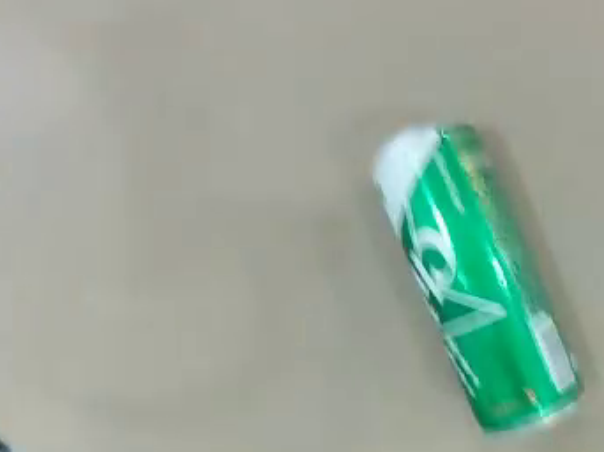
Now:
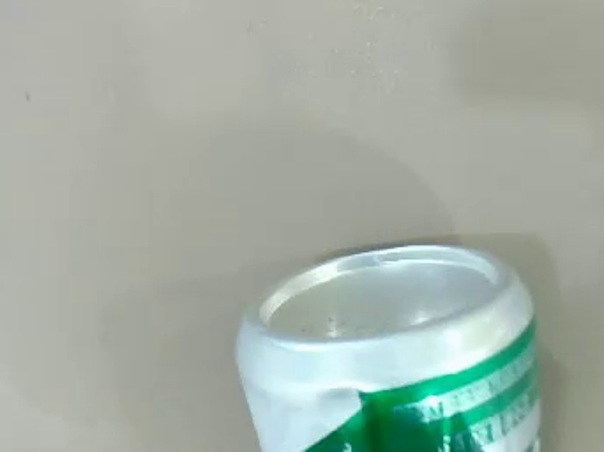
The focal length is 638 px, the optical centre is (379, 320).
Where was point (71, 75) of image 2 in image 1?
[274, 119]
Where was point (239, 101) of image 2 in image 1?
[347, 116]
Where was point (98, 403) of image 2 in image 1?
[286, 280]
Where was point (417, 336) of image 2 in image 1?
[404, 142]
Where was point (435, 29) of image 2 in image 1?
[418, 71]
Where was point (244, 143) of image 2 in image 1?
[351, 133]
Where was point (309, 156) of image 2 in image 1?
[378, 132]
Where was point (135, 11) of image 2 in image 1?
[300, 88]
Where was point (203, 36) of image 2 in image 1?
[330, 93]
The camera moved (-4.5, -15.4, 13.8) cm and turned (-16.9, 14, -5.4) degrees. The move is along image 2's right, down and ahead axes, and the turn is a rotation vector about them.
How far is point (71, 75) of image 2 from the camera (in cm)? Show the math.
Match in image 1: (274, 119)
Lens distortion: too large to triangulate
Depth ≈ 13.4 cm
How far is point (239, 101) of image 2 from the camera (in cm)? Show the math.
Match in image 1: (347, 116)
Lens distortion: too large to triangulate
Depth ≈ 13.1 cm
